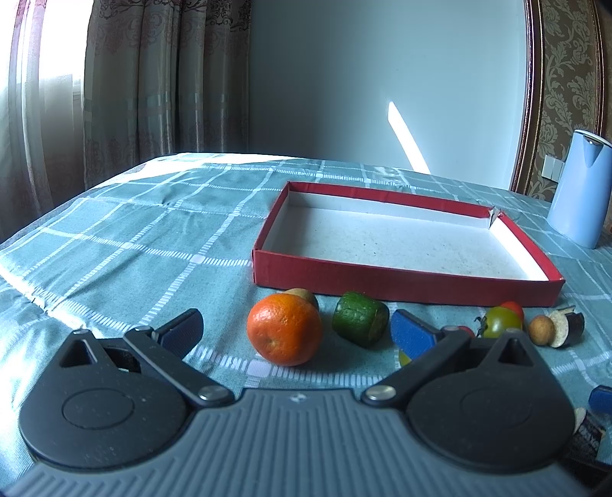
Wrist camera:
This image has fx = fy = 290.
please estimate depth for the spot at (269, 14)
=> Approximately 1.020 meters.
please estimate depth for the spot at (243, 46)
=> Approximately 1.098 meters.
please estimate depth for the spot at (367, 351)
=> Approximately 0.175 meters.
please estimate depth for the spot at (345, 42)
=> Approximately 0.977 meters.
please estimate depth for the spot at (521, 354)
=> Approximately 0.068 meters.
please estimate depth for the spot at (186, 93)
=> Approximately 0.891 meters.
